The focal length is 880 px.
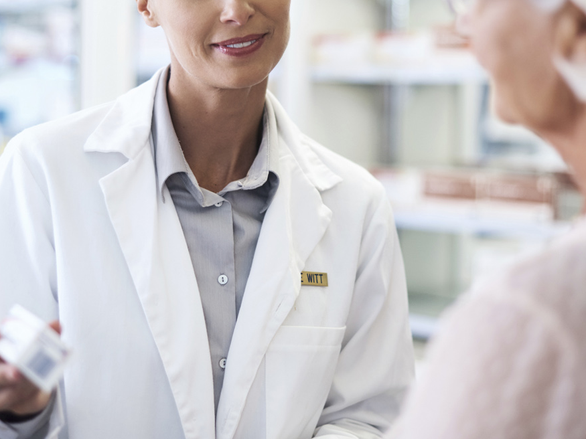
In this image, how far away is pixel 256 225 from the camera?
4.88 ft

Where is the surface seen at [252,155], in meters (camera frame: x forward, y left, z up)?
(1.57, 0.07, 0.11)

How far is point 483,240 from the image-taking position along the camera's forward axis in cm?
369

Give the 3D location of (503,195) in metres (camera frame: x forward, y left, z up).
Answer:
(3.05, -0.72, 0.09)

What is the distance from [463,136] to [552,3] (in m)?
3.05

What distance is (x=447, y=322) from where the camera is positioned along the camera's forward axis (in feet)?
2.40

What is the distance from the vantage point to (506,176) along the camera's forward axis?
3.03 m

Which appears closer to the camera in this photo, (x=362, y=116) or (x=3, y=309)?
(x=3, y=309)

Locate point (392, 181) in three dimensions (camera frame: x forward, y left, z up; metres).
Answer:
(3.33, -0.37, 0.14)

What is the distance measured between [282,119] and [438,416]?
994mm

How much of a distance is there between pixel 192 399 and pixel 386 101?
2687mm

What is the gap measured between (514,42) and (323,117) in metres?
2.83

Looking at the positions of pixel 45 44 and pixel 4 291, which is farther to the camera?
pixel 45 44

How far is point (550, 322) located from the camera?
66cm

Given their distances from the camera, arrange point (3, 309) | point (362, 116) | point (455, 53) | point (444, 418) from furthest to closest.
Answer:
1. point (362, 116)
2. point (455, 53)
3. point (3, 309)
4. point (444, 418)

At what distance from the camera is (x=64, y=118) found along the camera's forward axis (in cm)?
149

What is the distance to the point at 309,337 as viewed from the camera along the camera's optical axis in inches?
56.3

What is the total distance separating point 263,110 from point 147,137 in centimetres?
24

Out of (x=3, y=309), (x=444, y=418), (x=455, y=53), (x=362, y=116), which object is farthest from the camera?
(x=362, y=116)

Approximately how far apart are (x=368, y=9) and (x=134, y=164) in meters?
2.49

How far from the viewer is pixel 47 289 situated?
1.38 meters

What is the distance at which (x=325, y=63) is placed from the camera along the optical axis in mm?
3427
